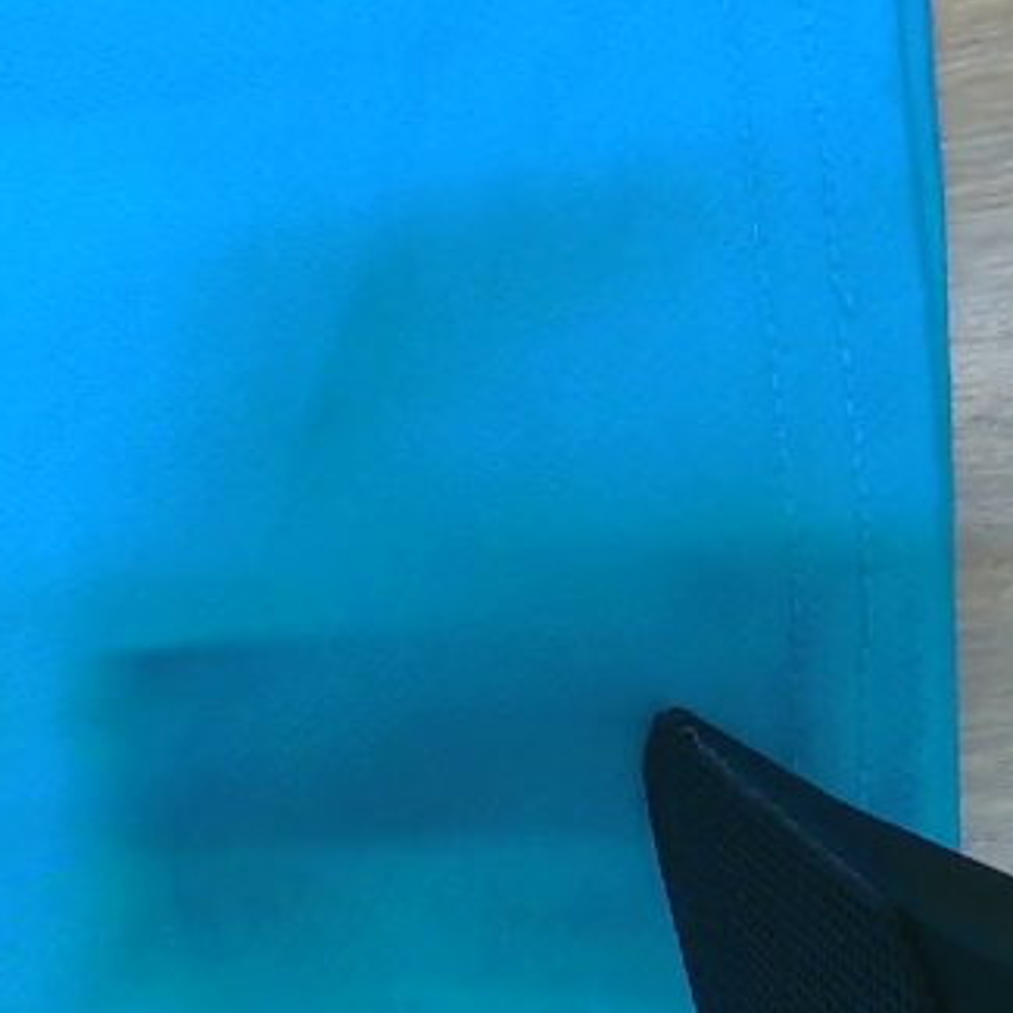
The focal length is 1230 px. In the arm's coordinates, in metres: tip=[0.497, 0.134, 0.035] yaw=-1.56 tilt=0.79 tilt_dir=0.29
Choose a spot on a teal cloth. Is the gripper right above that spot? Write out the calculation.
Teal cloth: pixel (266, 325)
Spot straight below the gripper: (319, 713)
Error right in the picture ≈ -0.006 m
Error up in the picture ≈ 0.051 m
Picture right, in the arm's axes = (cos(yaw), sin(yaw)) = (cos(-1.56), sin(-1.56)) = (0.011, -1.000)
Picture up, in the arm's axes = (-sin(yaw), cos(yaw)) = (1.000, 0.011)
Move = error right * picture right + error up * picture up = -0.006 * (0.011, -1.000) + 0.051 * (1.000, 0.011) = (0.051, 0.007) m
Target = tip + move = (0.497, 0.134) + (0.051, 0.007) = (0.548, 0.141) m
Length of the move = sqrt(0.051^2 + 0.007^2) = 0.051 m
Lined up (within 0.02 m)? 0.051 >= 0.02, so no
